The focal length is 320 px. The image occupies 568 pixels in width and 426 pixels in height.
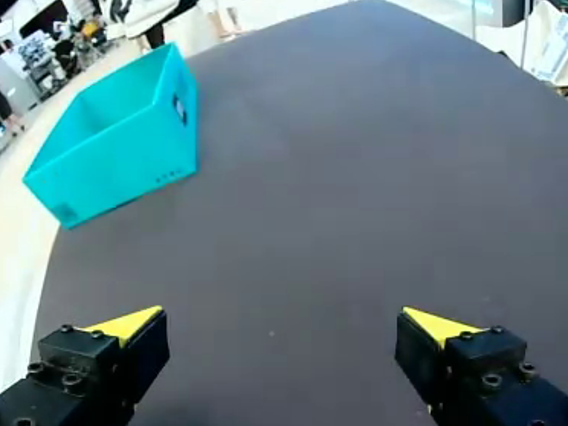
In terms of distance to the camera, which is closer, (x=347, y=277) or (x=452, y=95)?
(x=347, y=277)

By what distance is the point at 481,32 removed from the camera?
1.19 meters

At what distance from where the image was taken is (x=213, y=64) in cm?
83.3

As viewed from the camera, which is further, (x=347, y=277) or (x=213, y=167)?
(x=213, y=167)

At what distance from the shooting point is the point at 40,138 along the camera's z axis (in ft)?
11.92

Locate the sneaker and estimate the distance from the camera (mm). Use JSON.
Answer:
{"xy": [142, 0], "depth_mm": 400}

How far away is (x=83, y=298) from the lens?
40.4cm

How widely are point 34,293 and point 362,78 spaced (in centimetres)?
219.2

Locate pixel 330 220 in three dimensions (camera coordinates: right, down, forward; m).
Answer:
(0.054, 0.009, 0.375)

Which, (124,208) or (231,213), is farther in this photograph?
(124,208)

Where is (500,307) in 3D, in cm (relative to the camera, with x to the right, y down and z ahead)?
(20.3, 9.3, 24.7)

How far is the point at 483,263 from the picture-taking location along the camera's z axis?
280 mm

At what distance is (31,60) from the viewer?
472.5cm

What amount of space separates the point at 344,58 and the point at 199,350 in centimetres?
61.6

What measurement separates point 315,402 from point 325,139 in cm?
35.5

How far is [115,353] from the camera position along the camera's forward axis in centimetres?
7.5

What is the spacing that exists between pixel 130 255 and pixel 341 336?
0.32 meters

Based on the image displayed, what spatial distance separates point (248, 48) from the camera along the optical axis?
0.84 metres
